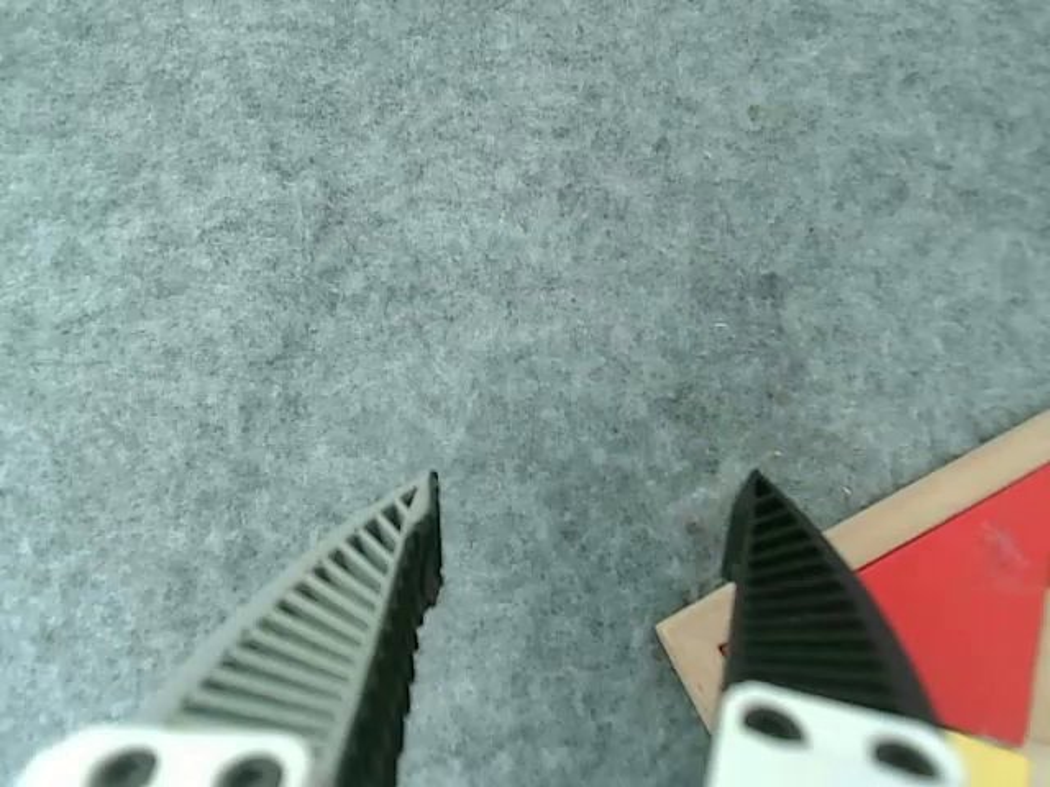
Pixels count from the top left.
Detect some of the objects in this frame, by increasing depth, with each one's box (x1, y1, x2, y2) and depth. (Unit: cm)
red puzzle piece: [860, 464, 1050, 744], 17.3 cm
wooden puzzle board: [658, 412, 1050, 761], 18.0 cm

